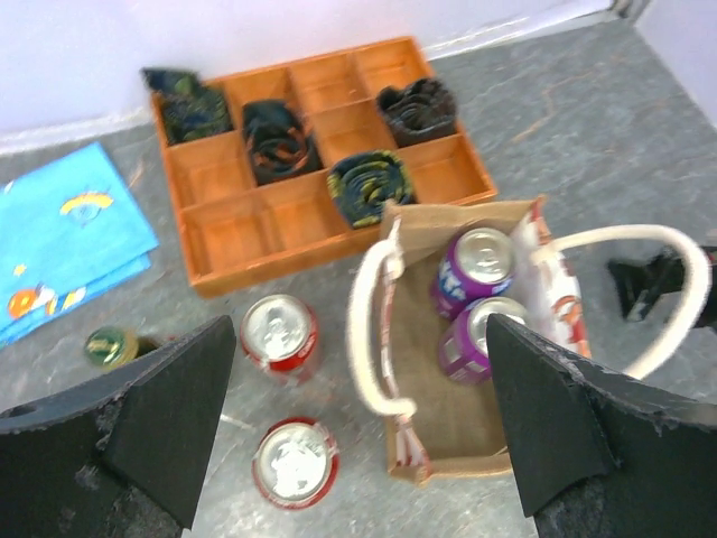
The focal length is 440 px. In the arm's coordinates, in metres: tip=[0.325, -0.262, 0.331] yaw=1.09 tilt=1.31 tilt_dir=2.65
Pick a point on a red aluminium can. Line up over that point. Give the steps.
Red aluminium can: pixel (280, 327)
Going straight down, the gripper lands at: (349, 418)
Error right in the picture ≈ -0.057 m
Error up in the picture ≈ 0.060 m
Picture right, in the arm's axes = (cos(yaw), sin(yaw)) = (cos(1.09), sin(1.09)) = (0.462, 0.887)
Picture up, in the arm's axes = (-sin(yaw), cos(yaw)) = (-0.887, 0.462)
Move = error right * picture right + error up * picture up = -0.057 * (0.462, 0.887) + 0.060 * (-0.887, 0.462) = (-0.080, -0.023) m
New position = tip + move = (0.325, -0.262) + (-0.080, -0.023) = (0.245, -0.285) m
Length of the move = sqrt((-0.080)^2 + (-0.023)^2) = 0.083 m
Lined up before the move (within 0.02 m)? 0.083 >= 0.02, so no
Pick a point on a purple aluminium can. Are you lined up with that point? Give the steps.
Purple aluminium can: pixel (464, 361)
Going straight down, the gripper lands at: (349, 418)
Error right in the picture ≈ 0.098 m
Error up in the picture ≈ 0.039 m
Picture right, in the arm's axes = (cos(yaw), sin(yaw)) = (cos(1.09), sin(1.09)) = (0.462, 0.887)
Picture up, in the arm's axes = (-sin(yaw), cos(yaw)) = (-0.887, 0.462)
Move = error right * picture right + error up * picture up = 0.098 * (0.462, 0.887) + 0.039 * (-0.887, 0.462) = (0.011, 0.105) m
New position = tip + move = (0.325, -0.262) + (0.011, 0.105) = (0.336, -0.157) m
Length of the move = sqrt(0.011^2 + 0.105^2) = 0.106 m
Lined up (within 0.02 m)? 0.106 >= 0.02, so no
